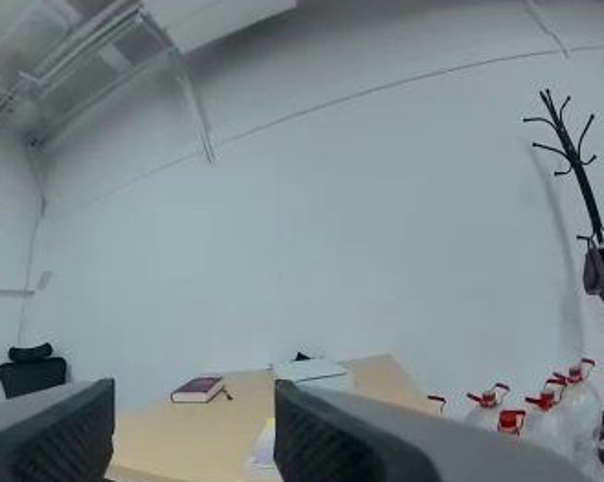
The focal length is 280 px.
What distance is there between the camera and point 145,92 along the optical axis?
1812mm

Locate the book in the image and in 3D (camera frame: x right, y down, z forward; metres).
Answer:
(261, 449), at (-0.056, 0.474, 0.550)

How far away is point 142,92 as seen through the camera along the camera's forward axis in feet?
5.956

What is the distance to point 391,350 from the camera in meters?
1.375

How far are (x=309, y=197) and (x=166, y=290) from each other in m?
1.005

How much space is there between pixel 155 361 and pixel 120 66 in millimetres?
2320

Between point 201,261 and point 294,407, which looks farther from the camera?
point 201,261

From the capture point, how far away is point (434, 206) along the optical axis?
147.2 centimetres

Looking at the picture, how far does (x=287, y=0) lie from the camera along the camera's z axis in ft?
5.009

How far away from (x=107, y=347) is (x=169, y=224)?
0.983 meters

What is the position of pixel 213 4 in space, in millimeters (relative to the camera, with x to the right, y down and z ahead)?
(-400, -1446, 1347)

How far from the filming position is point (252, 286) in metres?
1.484

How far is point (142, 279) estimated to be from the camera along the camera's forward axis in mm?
1549

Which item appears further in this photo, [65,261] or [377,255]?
[65,261]

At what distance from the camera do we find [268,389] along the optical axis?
105.1 cm

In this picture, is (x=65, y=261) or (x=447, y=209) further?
(x=65, y=261)

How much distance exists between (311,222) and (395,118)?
0.762 meters

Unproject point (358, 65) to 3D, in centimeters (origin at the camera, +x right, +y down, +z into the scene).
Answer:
(41.1, -106.0, 164.6)
